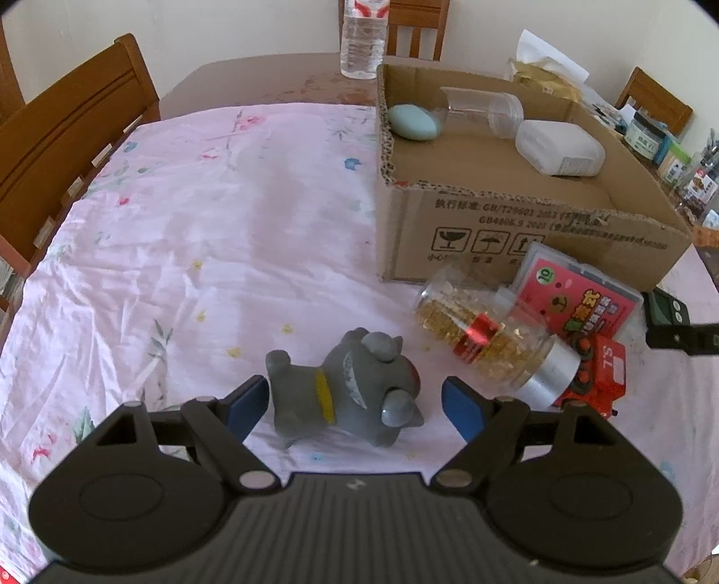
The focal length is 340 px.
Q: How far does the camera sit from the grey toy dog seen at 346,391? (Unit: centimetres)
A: 13.2 cm
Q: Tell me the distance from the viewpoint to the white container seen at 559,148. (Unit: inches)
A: 9.8 in
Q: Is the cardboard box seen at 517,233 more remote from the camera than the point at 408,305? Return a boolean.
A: false
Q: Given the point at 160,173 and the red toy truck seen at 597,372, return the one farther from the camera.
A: the point at 160,173
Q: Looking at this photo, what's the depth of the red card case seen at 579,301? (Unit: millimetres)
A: 172 mm
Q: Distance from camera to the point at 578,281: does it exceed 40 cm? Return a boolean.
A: false
